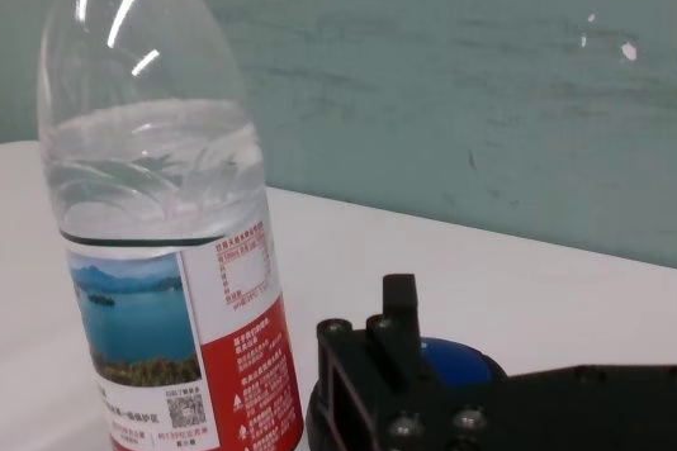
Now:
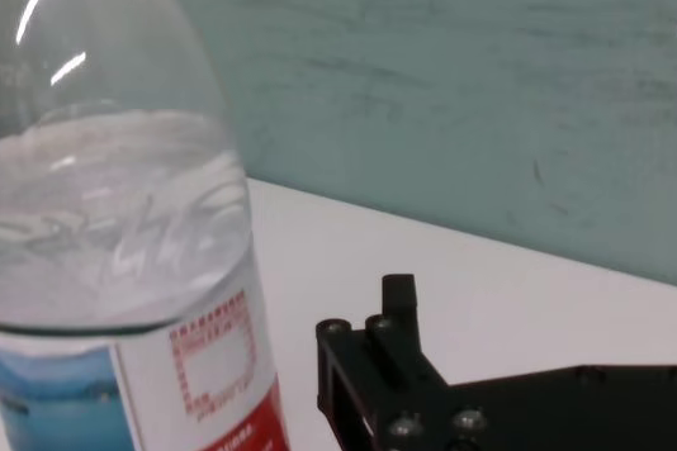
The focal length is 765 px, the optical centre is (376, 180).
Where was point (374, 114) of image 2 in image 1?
[331, 115]
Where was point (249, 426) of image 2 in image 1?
[266, 319]
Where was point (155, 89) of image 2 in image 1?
[203, 78]
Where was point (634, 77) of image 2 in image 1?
[548, 80]
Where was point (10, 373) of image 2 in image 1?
[100, 274]
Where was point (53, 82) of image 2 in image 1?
[135, 73]
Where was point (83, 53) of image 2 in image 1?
[156, 52]
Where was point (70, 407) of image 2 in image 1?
[148, 297]
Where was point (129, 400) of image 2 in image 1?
[189, 293]
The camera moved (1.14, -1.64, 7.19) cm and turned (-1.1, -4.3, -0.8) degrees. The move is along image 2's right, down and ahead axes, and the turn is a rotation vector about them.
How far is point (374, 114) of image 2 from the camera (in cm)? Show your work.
In image 1: (331, 115)
Lens distortion: small
With the camera's turn undone = (331, 115) rotated by (1.1, 4.3, 0.8) degrees = (389, 100)
Disparity in x = 389 - 374 = 15 px
Pixels from centre = 389 - 376 = 13 px
Depth = (focal length * move right - pixels from centre * move ahead) / disparity = (765 * 1.14 - 13 * 7.19) / 15 = (872.1 - 93.47) / 15 = 778.63 / 15 = 51.9 cm
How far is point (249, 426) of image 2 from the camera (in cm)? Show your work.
In image 1: (266, 319)
Lens distortion: small
With the camera's turn undone = (266, 319) rotated by (1.1, 4.3, 0.8) degrees = (323, 302)
Disparity in y = 302 - 426 = -124 px
Pixels from centre = 302 - 180 = 122 px
Depth = (focal length * move down - pixels from centre * move ahead) / disparity = (765 * (-1.64) - 122 * 7.19) / (-124) = (-1254.6 - 877.18) / (-124) = -2131.78 / (-124) = 17.2 cm
